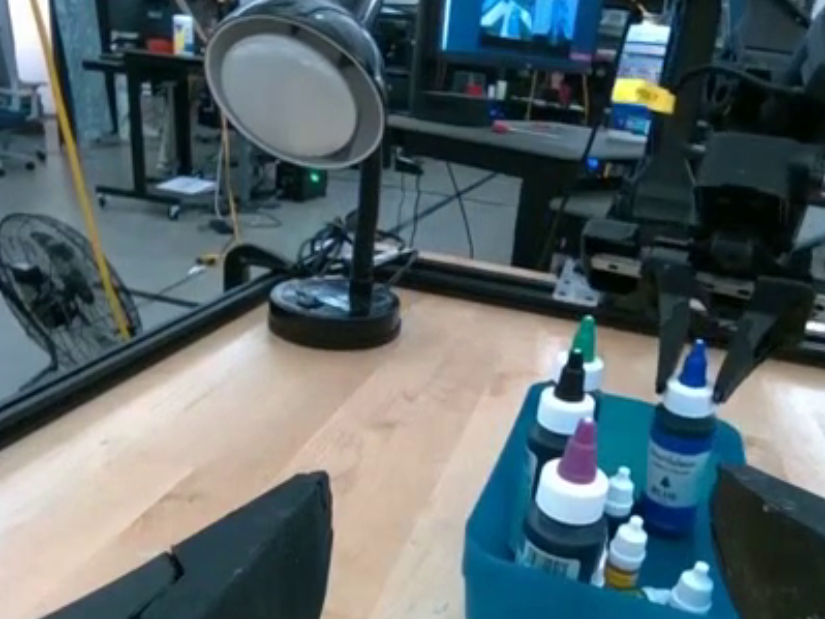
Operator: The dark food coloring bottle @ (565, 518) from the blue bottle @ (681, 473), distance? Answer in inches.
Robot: about 5.0 inches
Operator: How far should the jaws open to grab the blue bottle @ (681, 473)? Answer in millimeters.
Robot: about 34 millimeters
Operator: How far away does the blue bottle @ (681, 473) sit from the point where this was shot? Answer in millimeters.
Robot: about 379 millimeters
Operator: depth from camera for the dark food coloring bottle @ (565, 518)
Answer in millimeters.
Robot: about 282 millimeters
